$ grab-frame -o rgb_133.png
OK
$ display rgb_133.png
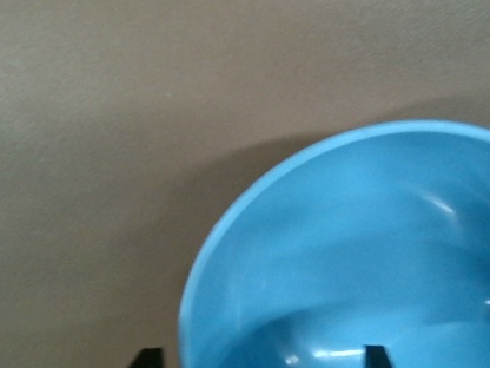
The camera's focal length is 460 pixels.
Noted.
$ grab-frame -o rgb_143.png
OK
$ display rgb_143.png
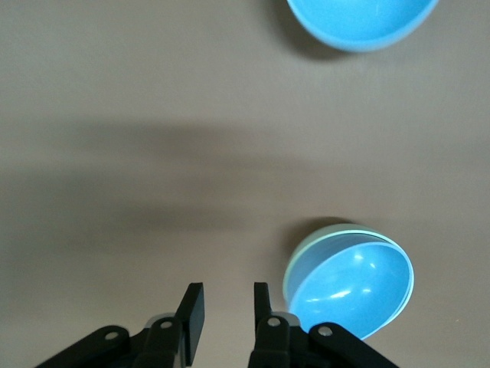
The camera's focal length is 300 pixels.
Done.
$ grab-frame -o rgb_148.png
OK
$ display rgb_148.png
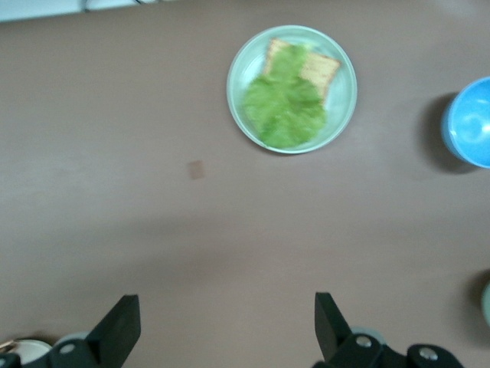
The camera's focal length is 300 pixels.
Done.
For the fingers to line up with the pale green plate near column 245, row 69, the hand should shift 0.6 cm to the right.
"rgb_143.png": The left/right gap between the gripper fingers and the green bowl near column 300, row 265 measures 6.2 cm to the right.
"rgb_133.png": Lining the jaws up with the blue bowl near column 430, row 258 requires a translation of 6.4 cm to the right and 3.5 cm up.
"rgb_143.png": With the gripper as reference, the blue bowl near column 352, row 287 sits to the right.
